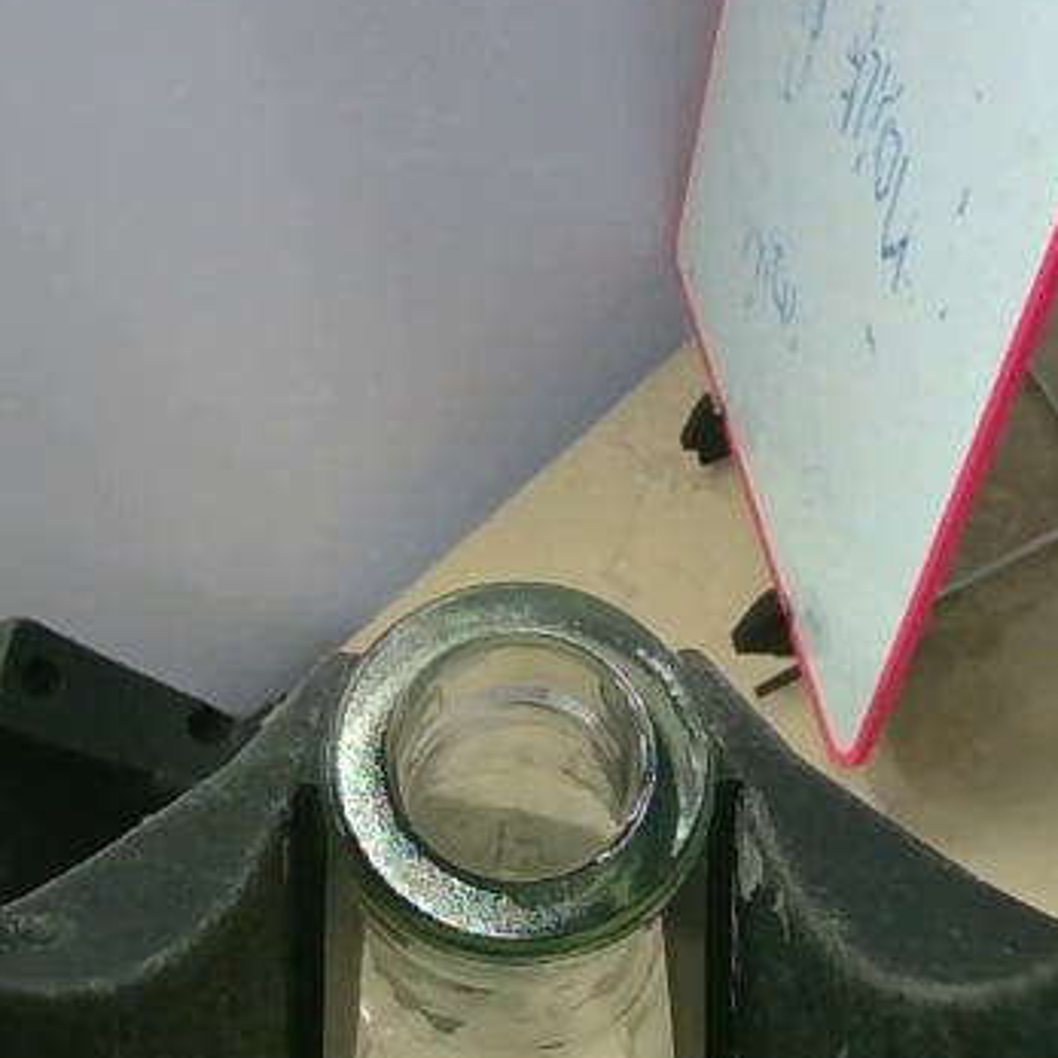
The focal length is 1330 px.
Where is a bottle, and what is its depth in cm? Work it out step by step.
Position in the image: (522, 785)
Edges: (358, 882), (681, 882)
Size in the image = 681 − 358 = 323 px
Physical size ≈ 2.5 cm
Depth = focal length × physical size / size in the image = 1330 × 2.5 / 323 = 10.3 cm
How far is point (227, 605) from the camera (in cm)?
81.4
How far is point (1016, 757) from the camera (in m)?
0.512
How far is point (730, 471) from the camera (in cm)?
69.9
